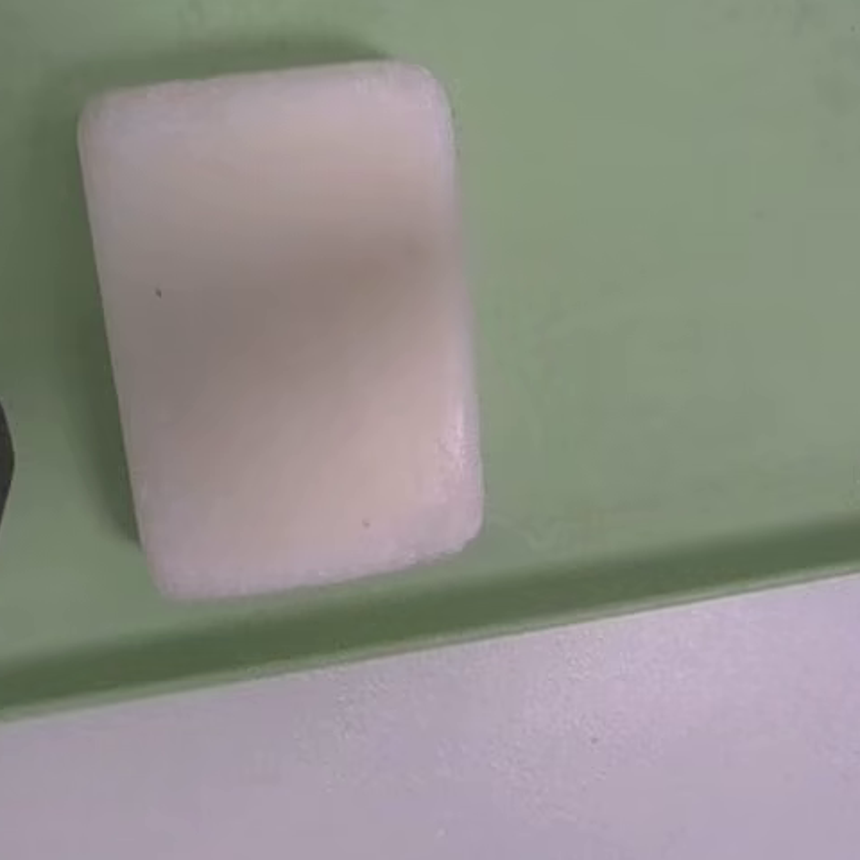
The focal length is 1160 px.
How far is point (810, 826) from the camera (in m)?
0.256
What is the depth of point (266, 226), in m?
0.182
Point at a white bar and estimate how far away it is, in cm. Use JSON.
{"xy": [287, 332], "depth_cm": 18.5}
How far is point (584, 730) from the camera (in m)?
0.243
